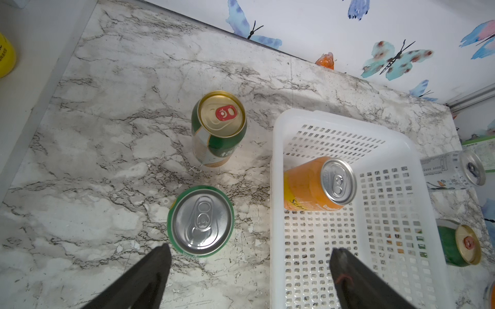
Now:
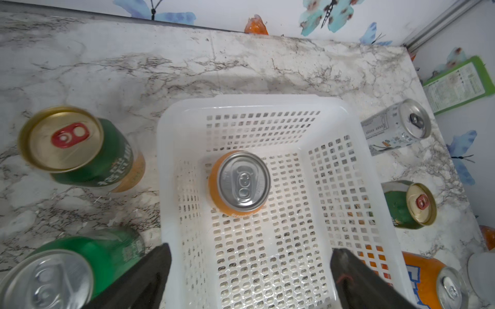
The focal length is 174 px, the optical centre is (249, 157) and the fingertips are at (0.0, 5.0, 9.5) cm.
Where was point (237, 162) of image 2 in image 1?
[334, 165]
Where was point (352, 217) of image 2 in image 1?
[400, 239]
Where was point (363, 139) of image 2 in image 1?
[421, 174]
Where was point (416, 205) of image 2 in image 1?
[464, 244]
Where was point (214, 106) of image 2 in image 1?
[311, 118]
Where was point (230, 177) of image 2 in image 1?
[328, 175]
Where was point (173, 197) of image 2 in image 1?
[282, 181]
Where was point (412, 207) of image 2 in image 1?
[460, 244]
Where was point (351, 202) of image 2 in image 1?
[401, 225]
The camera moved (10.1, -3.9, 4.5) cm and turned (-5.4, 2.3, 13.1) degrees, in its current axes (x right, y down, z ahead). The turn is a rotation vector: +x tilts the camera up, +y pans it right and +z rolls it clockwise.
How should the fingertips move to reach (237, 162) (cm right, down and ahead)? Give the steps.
Match in image 1: (334, 165)
Lens distortion: small
With the camera's turn undone = (334, 165) rotated by (5.4, -2.3, -13.1) degrees = (324, 130)
Disparity in x = 324 - 237 = 87 px
Pixels from centre = 324 - 249 = 75 px
Depth = (focal length * move right - pixels from centre * move ahead) / disparity = (174 * 10.1 - 75 * 4.5) / 87 = (1757.4 - 337.5) / 87 = 1419.9 / 87 = 16.3 cm
Right of the camera = (x - centre x) * depth / focal length = (237 - 249) * 16.3 / 174 = -1.1 cm
Down from the camera = (y - centre y) * depth / focal length = (162 - 157) * 16.3 / 174 = 0.5 cm
From the fingertips = (right, down, depth) - fingertips = (-1.1, 0.5, 16.3) - (0.0, 5.0, 9.5) = (-1.1, -4.5, 6.8) cm
Between the fingers? no
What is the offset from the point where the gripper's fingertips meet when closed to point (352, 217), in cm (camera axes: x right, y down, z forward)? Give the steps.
Match in image 1: (400, 239)
Lens distortion: small
With the camera's turn undone = (400, 239) rotated by (5.4, -2.3, -13.1) degrees = (396, 185)
Disparity in x = 396 - 352 = 44 px
Pixels from centre = 396 - 249 = 147 px
Depth = (focal length * move right - pixels from centre * move ahead) / disparity = (174 * 10.1 - 147 * 4.5) / 44 = (1757.4 - 661.5) / 44 = 1095.9 / 44 = 24.9 cm
Right of the camera ~ 14.7 cm
Down from the camera ~ 8.1 cm
From the fingertips = (right, down, depth) - fingertips = (14.7, 8.1, 24.9) - (0.0, 5.0, 9.5) = (14.7, 3.1, 15.4) cm
Between the fingers? no
